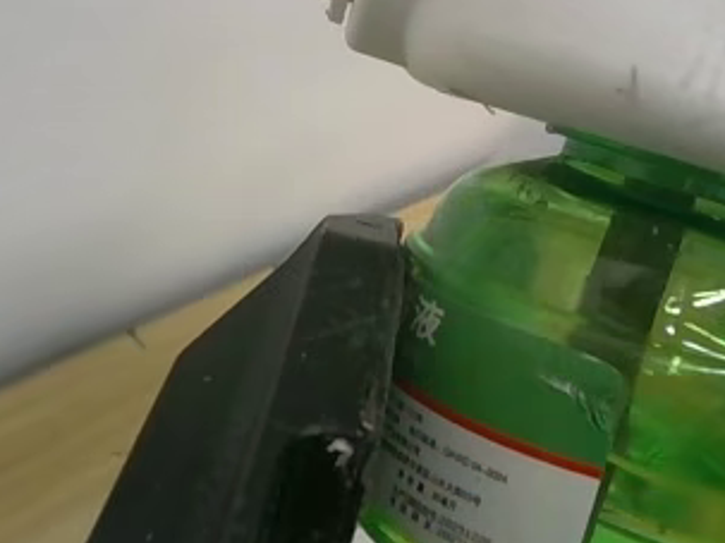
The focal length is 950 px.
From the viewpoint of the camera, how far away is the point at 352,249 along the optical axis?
0.082 metres

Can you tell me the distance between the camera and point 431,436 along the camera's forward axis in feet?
0.249

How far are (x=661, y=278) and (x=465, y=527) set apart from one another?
0.026 meters

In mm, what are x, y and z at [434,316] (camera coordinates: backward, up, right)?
(-75, -4, 6)

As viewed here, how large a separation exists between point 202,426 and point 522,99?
3.2 cm

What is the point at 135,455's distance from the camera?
0.221ft

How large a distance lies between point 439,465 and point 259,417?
0.018m

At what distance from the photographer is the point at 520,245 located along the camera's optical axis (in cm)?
7.4

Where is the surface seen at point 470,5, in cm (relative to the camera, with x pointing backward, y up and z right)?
(-6.4, 1.8, 0.7)

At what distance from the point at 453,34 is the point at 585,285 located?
0.068ft

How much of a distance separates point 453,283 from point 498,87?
0.056 ft

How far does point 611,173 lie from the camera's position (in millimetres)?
74

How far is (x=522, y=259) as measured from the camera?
73 mm

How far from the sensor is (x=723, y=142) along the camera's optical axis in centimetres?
5.9

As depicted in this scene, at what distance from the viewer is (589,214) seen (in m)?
0.072

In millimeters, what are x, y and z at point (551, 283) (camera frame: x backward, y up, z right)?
(-71, -1, 14)

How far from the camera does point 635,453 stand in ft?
0.230
